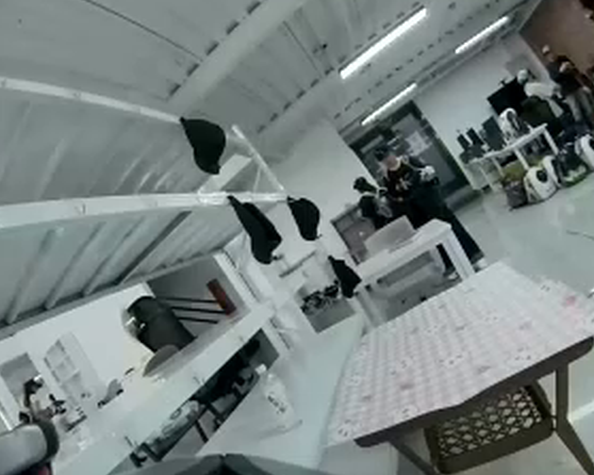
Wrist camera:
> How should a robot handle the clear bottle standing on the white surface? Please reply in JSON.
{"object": "clear bottle", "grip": "gentle, around the middle of the body", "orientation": "keep upright", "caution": "avoid squeezing hard, as it may deform or spill"}
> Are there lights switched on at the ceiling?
Yes, several are lit.
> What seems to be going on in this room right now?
People are standing around in a workshop-like room with tables and bags, but no clear hands-on task is visible.
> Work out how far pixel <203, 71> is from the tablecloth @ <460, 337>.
9.1 feet.
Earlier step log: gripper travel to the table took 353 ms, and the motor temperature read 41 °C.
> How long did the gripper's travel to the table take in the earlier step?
The gripper's travel to the table took 353 ms.
